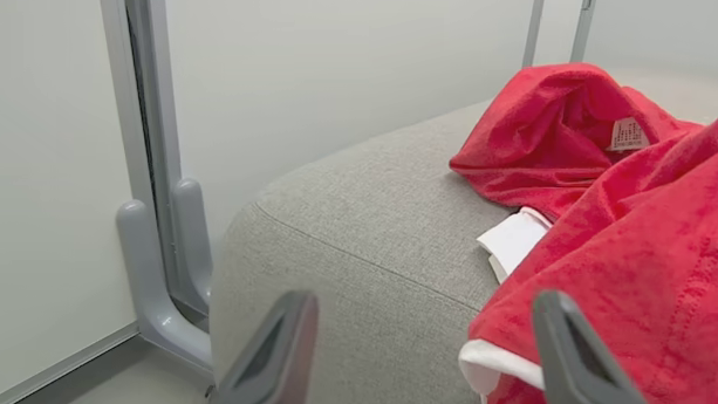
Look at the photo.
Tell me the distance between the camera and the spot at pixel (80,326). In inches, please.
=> 27.3 in
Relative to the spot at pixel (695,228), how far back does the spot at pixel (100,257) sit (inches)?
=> 20.1 in
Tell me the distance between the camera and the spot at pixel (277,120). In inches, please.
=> 33.9 in
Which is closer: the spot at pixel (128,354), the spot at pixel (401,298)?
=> the spot at pixel (401,298)
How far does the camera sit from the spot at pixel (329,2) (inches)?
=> 34.5 in
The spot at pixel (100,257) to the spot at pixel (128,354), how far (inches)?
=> 7.8 in
